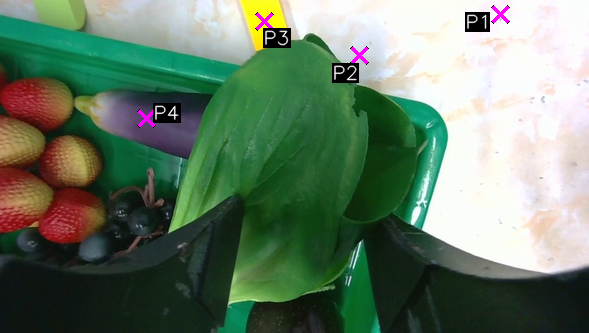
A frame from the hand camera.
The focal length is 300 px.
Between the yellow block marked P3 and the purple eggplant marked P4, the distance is 97 millimetres.
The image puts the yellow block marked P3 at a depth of 196 millimetres.
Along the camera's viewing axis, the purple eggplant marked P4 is 183 millimetres out.
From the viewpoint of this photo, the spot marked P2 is 206 millimetres away.
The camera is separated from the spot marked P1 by 196 millimetres.
